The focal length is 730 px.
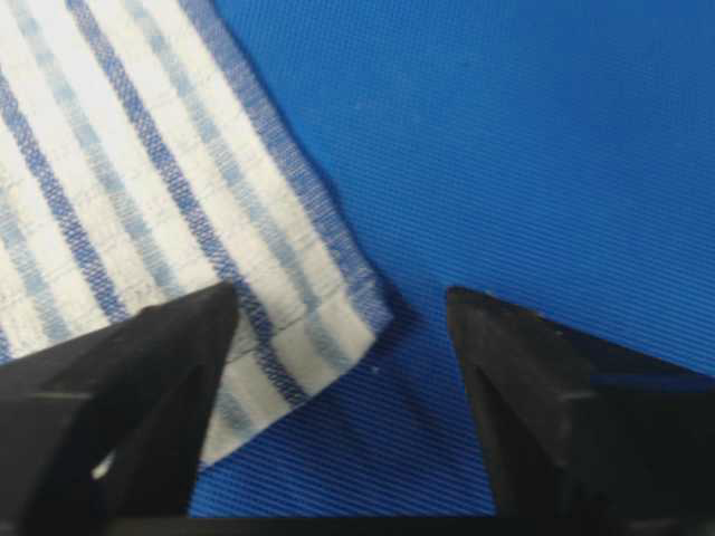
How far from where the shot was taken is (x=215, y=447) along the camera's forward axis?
153 millimetres

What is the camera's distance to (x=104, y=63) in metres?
0.171

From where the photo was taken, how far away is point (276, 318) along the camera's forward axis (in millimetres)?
153

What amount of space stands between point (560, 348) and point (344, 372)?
0.056m

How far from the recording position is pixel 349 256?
0.514 ft

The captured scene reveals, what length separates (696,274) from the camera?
155 millimetres

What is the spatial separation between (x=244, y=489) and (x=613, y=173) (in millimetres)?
105

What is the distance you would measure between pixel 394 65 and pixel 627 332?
0.262ft

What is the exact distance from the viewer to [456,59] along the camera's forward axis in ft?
0.560

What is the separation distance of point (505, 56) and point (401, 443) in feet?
0.303

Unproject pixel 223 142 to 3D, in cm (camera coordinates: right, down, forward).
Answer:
(-2.9, -3.1, 16.4)

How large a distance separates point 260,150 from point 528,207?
6.1 centimetres

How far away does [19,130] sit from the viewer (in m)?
0.167

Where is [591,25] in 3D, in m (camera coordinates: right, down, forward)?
(0.057, -0.060, 0.172)

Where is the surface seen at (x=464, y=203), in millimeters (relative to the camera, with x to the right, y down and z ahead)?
(25, -17, 161)

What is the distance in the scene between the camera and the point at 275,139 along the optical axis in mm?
165

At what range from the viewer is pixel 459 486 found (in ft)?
0.486

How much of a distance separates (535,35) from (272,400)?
105 millimetres
